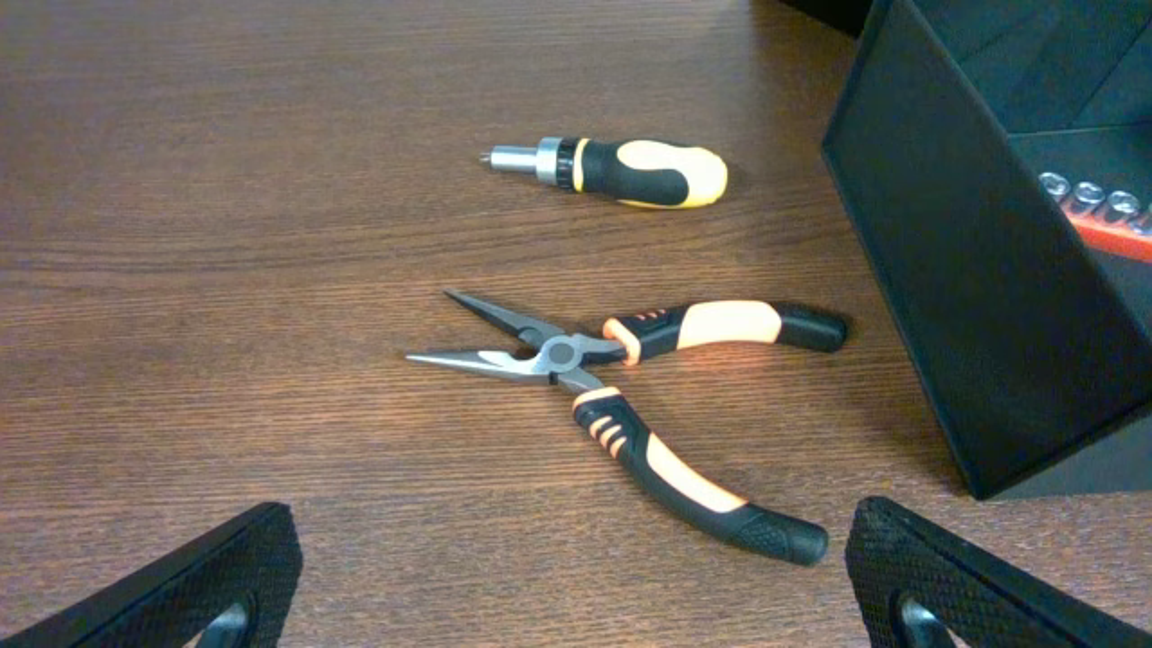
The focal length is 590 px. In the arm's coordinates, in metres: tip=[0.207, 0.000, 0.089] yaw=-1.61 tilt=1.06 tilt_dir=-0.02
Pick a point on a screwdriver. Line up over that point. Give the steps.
Screwdriver: at (654, 173)
Where the gripper would land: (586, 621)
Error right in the image: about 0.030 m
Error up in the image: about 0.169 m
Image right, in the arm's axes = (cos(yaw), sin(yaw)) = (cos(-1.61), sin(-1.61)) = (-0.039, -0.999)
Image up, in the arm's axes = (-sin(yaw), cos(yaw)) = (0.999, -0.039)
Move = error right * image right + error up * image up = 0.030 * (-0.039, -0.999) + 0.169 * (0.999, -0.039) = (0.168, -0.037) m
Goal = tip + move = (0.207, 0.000) + (0.168, -0.037) = (0.375, -0.037) m
Length of the move = sqrt(0.168^2 + (-0.037)^2) = 0.172 m
Lined up before moving (within 0.02 m)? 0.172 >= 0.02, so no
